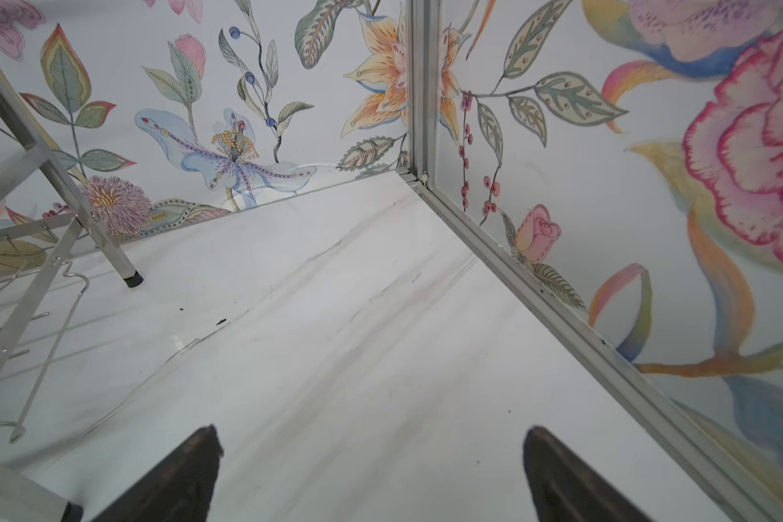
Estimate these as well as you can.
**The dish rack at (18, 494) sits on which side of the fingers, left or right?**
left

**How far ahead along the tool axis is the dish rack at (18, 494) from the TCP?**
1.4 inches

